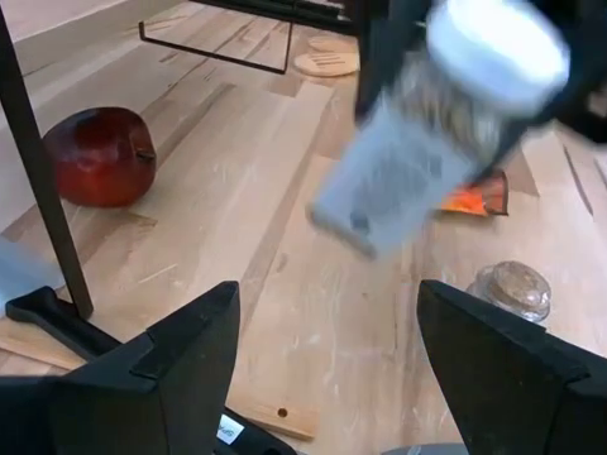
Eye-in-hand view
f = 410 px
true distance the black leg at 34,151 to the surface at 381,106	0.13 metres
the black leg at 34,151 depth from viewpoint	0.15 metres
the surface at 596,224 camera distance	0.38 metres
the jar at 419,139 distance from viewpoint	0.15 metres
